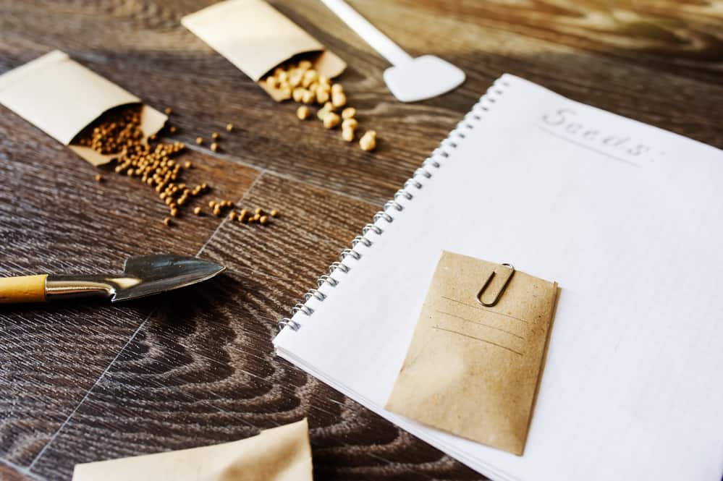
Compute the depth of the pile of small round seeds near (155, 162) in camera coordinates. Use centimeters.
56.5 centimeters
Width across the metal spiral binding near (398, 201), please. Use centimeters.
1.0 centimeters
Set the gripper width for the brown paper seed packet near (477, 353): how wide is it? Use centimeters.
7.5 centimeters
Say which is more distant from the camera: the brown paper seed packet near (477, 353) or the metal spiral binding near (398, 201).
The metal spiral binding
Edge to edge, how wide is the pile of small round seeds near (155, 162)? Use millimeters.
56 millimeters
